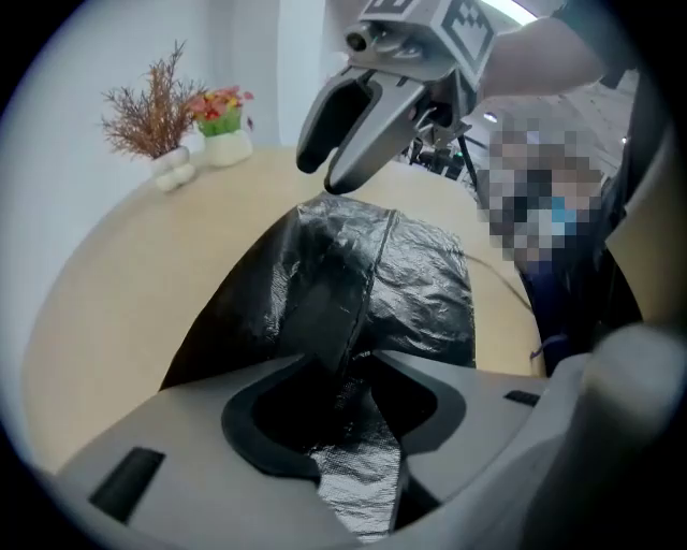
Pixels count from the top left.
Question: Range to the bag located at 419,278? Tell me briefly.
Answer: Close to 132 mm.

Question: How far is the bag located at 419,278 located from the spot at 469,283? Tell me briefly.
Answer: Around 67 mm, point to point.

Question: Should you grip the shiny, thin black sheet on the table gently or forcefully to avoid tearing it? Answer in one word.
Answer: Gently

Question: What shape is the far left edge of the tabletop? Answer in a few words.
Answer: Curved and rounded

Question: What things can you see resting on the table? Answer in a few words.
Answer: Black plastic bag, two potted plants

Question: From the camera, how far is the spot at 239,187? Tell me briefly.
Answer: 229 mm, roughly.

